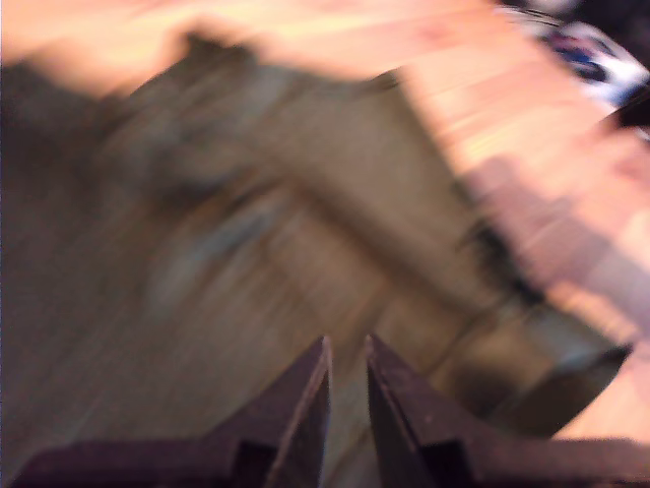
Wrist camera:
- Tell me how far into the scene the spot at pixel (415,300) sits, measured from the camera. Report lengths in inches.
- That's 10.6 inches.
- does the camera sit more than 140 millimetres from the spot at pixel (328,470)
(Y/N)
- Y
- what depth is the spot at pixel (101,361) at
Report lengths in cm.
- Looks like 18.8 centimetres.
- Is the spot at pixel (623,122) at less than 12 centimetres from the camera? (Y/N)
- N
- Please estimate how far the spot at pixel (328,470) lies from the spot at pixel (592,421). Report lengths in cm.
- 17.0 centimetres
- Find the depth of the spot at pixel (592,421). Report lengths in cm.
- Approximately 27.1 centimetres.
